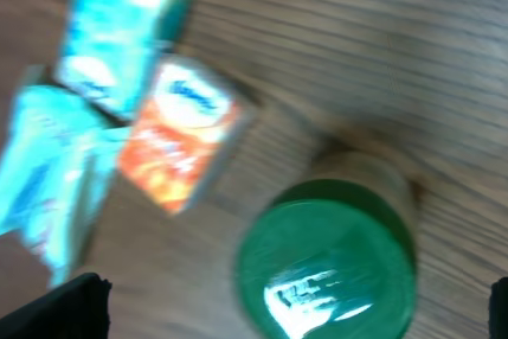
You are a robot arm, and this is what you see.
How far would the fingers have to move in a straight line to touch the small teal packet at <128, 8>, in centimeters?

17.0 cm in a straight line.

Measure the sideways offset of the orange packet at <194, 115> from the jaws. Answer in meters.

Approximately 0.057 m left.

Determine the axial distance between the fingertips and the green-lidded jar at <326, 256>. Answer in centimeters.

It's 2.9 cm.

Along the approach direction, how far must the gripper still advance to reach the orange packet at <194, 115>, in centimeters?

About 11.0 cm.

